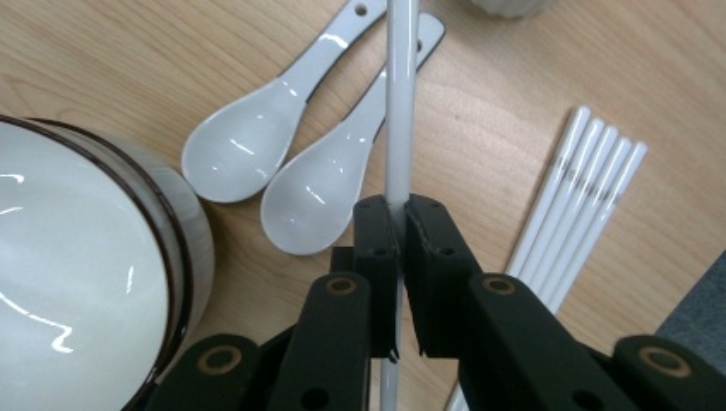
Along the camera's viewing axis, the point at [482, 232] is 0.200 metres out.
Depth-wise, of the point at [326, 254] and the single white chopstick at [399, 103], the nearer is the single white chopstick at [399, 103].
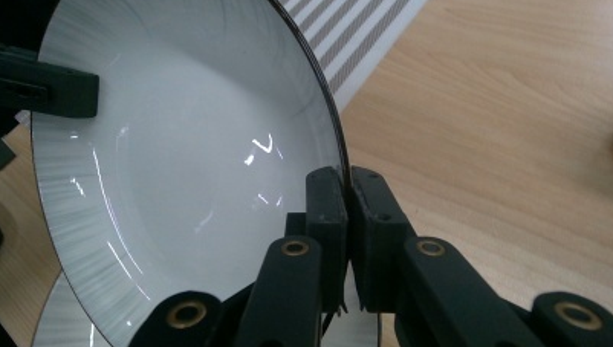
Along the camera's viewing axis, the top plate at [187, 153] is 0.162 metres out.
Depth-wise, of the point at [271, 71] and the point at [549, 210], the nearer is the point at [271, 71].
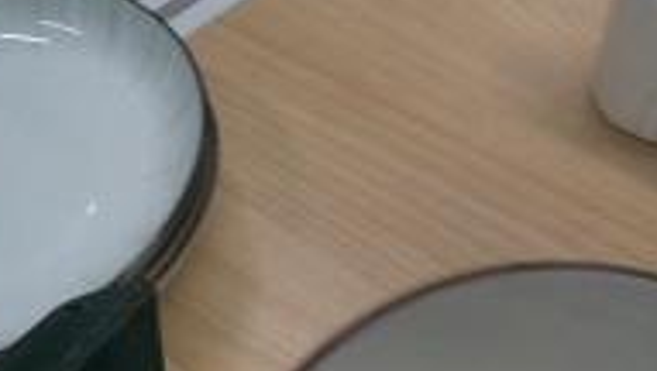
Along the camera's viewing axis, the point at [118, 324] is 0.081 metres out.
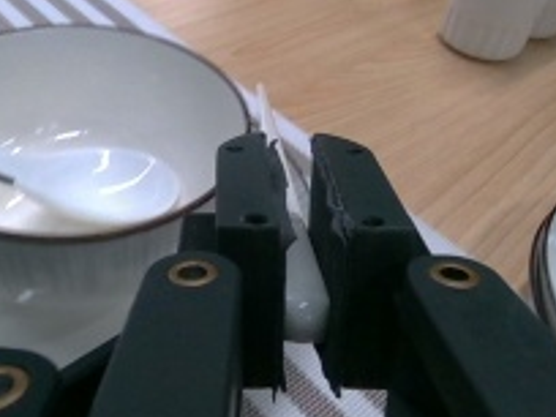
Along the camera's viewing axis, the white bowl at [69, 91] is 0.230 metres out.
